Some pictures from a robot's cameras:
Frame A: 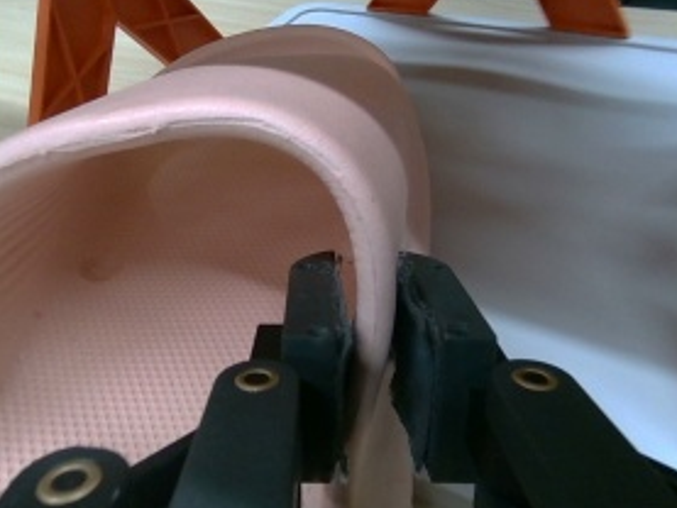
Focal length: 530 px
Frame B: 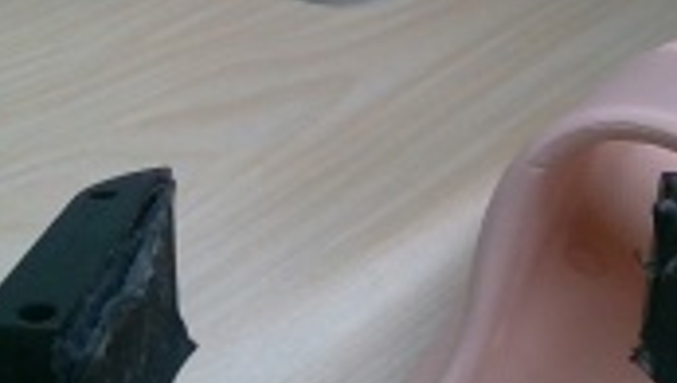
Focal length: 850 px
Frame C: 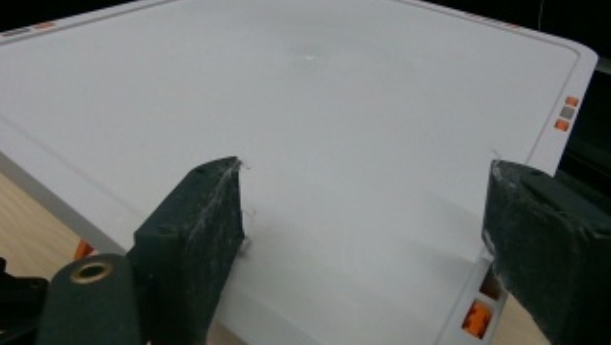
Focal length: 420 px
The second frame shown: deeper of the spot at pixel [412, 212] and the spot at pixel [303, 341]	the spot at pixel [412, 212]
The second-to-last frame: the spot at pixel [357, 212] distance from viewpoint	9.0 in
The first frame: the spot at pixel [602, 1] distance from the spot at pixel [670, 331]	7.8 in
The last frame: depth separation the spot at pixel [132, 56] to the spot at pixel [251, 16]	2.1 in
